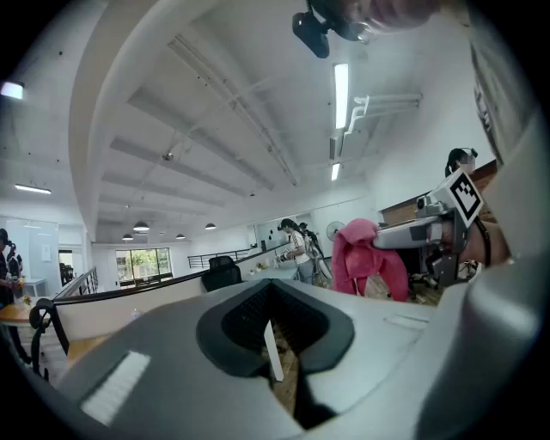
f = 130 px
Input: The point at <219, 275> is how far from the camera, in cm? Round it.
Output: 137 centimeters
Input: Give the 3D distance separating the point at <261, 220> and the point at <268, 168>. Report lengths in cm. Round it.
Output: 256 centimeters
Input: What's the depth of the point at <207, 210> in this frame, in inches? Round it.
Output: 253 inches
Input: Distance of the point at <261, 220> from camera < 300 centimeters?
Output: Nope
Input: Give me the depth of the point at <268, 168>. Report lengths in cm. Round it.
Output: 428 centimeters
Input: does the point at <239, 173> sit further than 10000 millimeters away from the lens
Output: Nope
